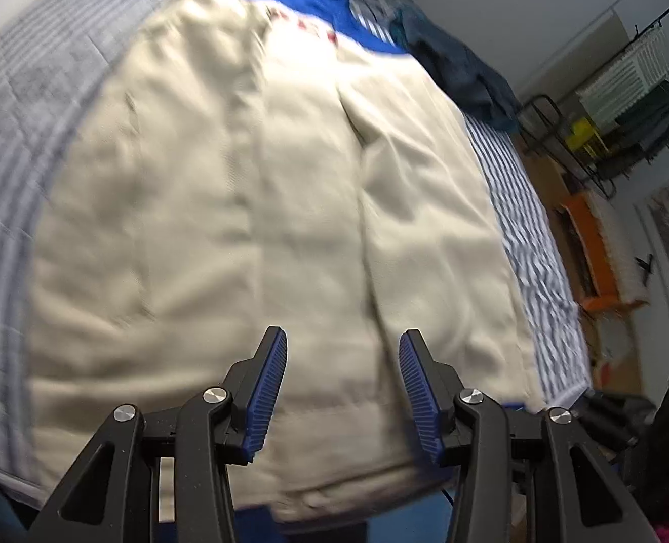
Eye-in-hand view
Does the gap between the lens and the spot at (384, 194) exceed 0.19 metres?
Yes.
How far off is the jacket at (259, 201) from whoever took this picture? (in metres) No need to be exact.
0.21 metres.
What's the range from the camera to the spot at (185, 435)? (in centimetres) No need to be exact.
6 centimetres.
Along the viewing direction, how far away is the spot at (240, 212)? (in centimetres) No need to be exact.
20 centimetres.
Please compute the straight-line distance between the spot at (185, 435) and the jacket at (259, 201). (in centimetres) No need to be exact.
17 centimetres.
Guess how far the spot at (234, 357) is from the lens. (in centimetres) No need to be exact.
17 centimetres.
